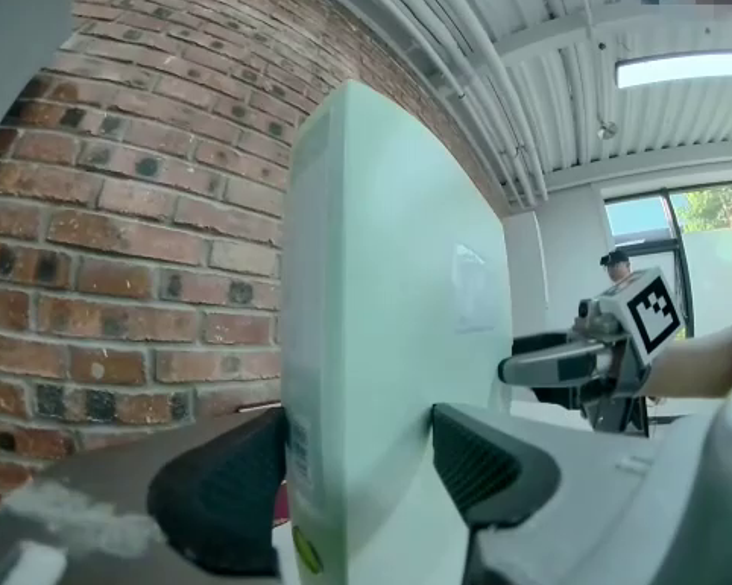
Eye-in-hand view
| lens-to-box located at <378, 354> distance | 7.3 cm |
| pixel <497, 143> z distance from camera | 156.5 cm |
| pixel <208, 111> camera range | 29.9 cm |
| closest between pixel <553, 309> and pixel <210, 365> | pixel <210, 365> |
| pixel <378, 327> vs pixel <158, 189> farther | pixel <158, 189> |
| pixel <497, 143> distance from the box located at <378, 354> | 223.2 cm |
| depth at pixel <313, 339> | 6.9 cm |
